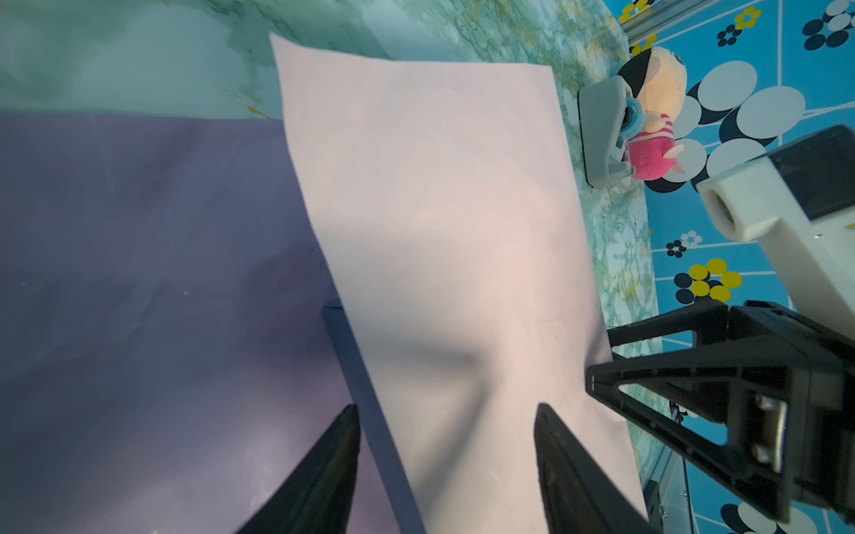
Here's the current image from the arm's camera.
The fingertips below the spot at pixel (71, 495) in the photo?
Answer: No.
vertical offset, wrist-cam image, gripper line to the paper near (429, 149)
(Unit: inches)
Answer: Up by 2.8 inches.
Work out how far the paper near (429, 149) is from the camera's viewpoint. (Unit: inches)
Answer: 3.8 inches.
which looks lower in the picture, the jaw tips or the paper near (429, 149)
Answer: The jaw tips.
